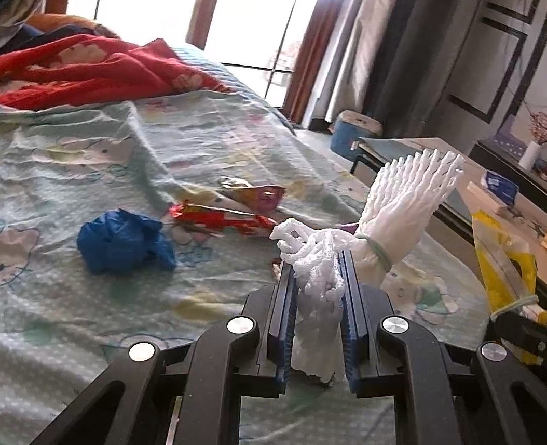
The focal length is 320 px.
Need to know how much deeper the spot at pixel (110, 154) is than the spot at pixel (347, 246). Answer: Depth difference is 199 millimetres.
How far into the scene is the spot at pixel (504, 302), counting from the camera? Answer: That's 165 millimetres.
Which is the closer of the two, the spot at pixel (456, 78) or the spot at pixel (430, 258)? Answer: The closer one is the spot at pixel (430, 258).
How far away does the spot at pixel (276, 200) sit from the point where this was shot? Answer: 315 millimetres from the camera.
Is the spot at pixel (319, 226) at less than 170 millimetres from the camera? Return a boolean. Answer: False
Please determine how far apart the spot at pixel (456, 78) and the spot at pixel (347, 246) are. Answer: Around 2665 millimetres.
